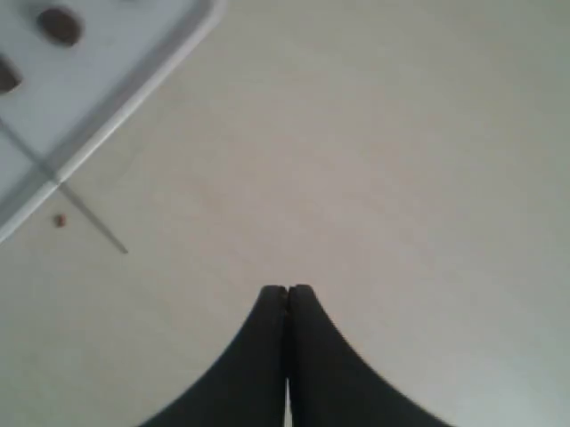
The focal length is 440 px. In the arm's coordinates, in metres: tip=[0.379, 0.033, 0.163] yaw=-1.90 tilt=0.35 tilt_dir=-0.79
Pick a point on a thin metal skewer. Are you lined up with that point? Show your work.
Thin metal skewer: at (19, 142)
Going straight down, the gripper lands at: (238, 233)
Error right in the picture ≈ -0.135 m
Error up in the picture ≈ 0.056 m
Picture right, in the arm's axes = (cos(yaw), sin(yaw)) = (cos(-1.90), sin(-1.90)) = (-0.323, -0.946)
Picture up, in the arm's axes = (-sin(yaw), cos(yaw)) = (0.946, -0.323)
Move = error right × picture right + error up × picture up = -0.135 × (-0.323, -0.946) + 0.056 × (0.946, -0.323) = (0.097, 0.110) m
Goal = tip + move = (0.379, 0.033) + (0.097, 0.110) = (0.476, 0.143) m
Length of the move = √(0.097² + 0.110²) = 0.147 m
Lined up (within 0.02 m)? 0.147 ≥ 0.02, so no
